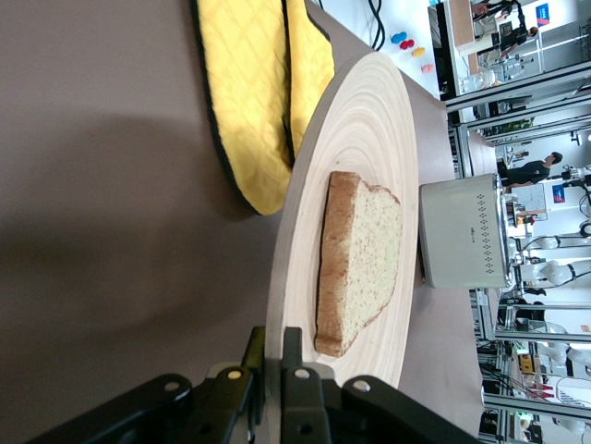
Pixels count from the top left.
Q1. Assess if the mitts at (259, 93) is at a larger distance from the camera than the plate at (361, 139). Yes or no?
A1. Yes.

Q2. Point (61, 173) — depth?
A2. 20.1cm.

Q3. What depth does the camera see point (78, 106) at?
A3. 21.3cm.

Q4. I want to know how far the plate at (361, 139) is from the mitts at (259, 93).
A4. 13.8cm.

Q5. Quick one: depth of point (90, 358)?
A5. 20.3cm.

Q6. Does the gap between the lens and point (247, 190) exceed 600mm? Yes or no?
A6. No.

